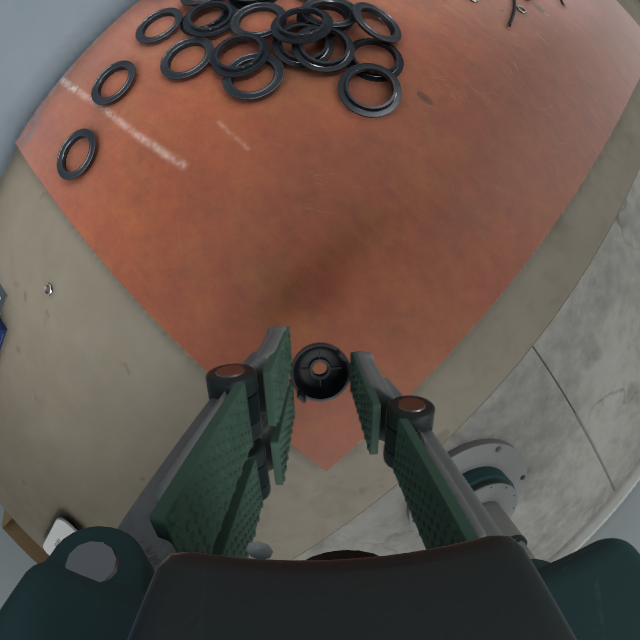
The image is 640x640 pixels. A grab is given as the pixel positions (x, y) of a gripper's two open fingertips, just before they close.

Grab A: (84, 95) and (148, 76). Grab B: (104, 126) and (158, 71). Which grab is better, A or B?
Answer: A

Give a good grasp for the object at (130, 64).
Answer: [[90, 111], [141, 57]]

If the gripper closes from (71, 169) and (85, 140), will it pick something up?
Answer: No

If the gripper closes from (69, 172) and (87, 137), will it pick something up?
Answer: No

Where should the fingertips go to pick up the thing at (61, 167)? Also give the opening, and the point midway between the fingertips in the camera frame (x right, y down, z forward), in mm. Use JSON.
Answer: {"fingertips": [[62, 188], [96, 121]], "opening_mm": 78, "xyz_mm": [-248, -170, 232]}

